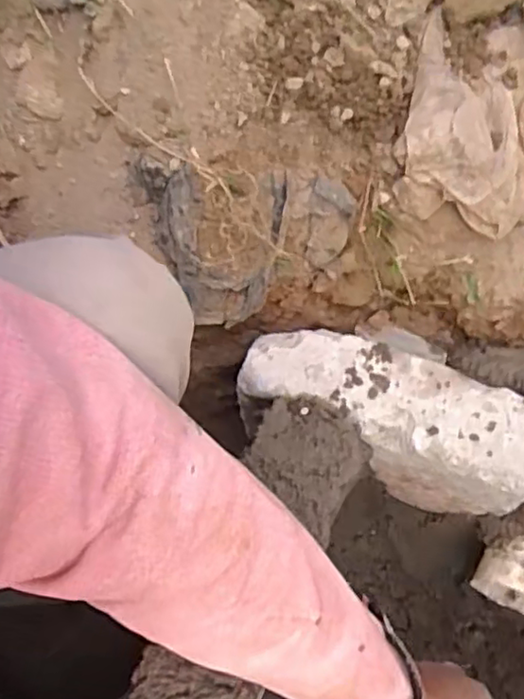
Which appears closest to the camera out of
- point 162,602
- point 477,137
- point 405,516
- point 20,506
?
point 20,506

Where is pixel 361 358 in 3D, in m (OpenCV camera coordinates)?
(0.081, 0.007, 0.513)

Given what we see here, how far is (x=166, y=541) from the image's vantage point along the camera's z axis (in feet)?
0.925

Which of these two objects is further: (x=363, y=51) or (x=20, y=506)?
(x=363, y=51)

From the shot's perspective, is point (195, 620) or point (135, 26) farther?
point (135, 26)

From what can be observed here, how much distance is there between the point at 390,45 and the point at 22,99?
29.4cm

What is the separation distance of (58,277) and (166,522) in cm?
12.3

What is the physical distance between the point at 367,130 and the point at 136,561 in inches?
14.83

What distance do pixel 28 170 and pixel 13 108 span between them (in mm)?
48

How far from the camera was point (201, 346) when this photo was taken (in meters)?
0.630

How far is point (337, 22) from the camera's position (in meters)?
0.499

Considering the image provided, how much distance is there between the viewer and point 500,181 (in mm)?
497

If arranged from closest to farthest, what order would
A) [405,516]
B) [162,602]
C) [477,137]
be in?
[162,602] < [477,137] < [405,516]

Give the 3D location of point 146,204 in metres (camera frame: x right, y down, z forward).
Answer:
(-0.093, -0.118, 0.531)

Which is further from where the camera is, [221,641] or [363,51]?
[363,51]

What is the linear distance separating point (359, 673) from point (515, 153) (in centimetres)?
39.3

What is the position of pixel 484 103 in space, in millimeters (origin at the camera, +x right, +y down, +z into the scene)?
(174, -191, 495)

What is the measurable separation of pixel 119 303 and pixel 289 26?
30.8cm

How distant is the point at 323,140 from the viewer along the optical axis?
51.1 cm

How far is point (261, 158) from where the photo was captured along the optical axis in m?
0.513

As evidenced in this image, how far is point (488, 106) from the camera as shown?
0.494 metres

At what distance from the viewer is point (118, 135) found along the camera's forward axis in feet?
1.712

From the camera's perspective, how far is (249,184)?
502mm
